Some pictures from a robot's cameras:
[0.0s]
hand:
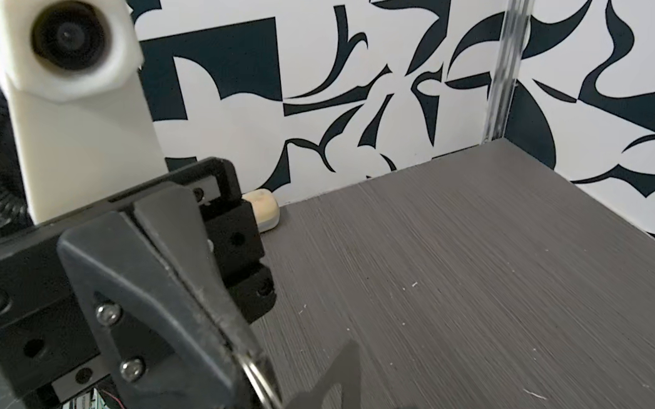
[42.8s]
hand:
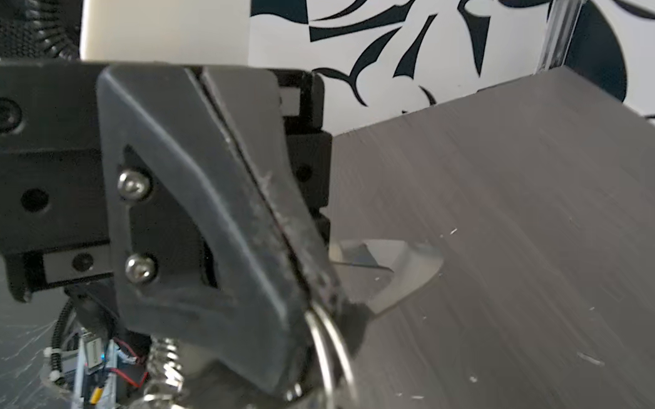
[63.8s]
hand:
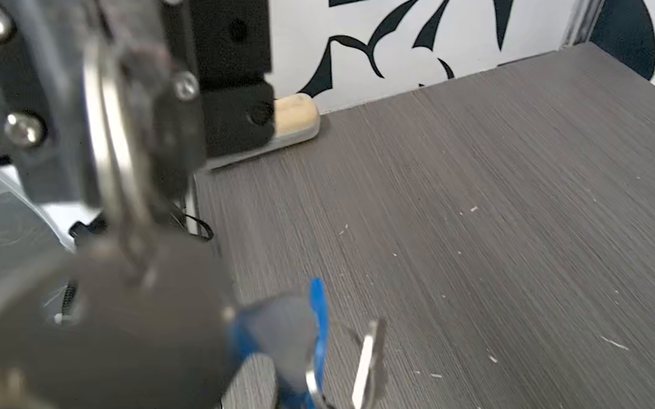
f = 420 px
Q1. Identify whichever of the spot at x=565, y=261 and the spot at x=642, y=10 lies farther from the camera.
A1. The spot at x=642, y=10

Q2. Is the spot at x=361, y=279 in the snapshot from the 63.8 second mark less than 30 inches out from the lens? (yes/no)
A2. Yes

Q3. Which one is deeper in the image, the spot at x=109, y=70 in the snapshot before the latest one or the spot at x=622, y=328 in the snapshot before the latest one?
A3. The spot at x=622, y=328 in the snapshot before the latest one

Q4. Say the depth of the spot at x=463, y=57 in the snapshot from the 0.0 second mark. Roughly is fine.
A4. 33 inches

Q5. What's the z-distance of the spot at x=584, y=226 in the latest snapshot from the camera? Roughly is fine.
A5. 20 inches

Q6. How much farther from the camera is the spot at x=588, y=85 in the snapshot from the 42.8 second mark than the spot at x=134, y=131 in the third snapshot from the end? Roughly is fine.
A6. 23 inches

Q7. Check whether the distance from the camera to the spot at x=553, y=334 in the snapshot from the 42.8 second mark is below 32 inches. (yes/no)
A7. Yes

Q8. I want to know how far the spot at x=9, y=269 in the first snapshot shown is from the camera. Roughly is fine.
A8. 5 inches

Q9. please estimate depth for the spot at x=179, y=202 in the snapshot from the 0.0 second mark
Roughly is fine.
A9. 6 inches

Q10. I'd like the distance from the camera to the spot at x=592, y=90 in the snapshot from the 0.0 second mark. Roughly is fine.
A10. 29 inches

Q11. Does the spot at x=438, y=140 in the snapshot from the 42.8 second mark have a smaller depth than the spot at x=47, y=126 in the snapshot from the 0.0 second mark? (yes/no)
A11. No

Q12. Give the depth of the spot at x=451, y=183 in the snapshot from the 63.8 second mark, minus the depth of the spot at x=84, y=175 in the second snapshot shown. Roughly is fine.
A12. 18 inches

